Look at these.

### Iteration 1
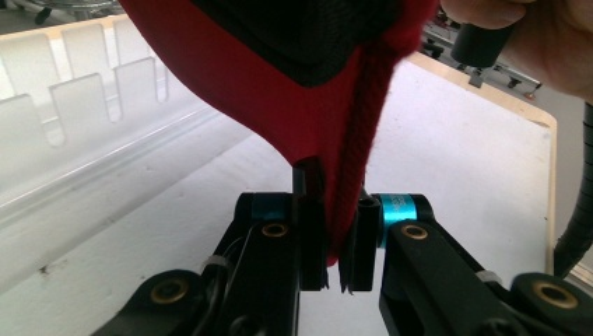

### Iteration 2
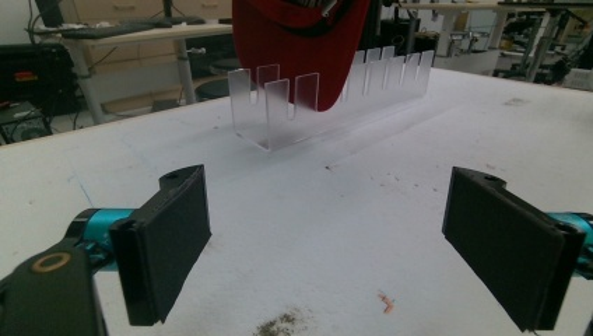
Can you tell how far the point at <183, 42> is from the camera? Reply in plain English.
About 1.865 m from the camera.
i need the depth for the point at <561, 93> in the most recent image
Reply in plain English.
0.489 m.
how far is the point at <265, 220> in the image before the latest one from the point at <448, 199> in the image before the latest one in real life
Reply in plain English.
Best guess: 0.247 m.
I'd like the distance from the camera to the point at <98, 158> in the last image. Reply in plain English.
It's roughly 0.289 m from the lens.
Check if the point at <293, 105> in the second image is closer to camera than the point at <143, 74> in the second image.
yes
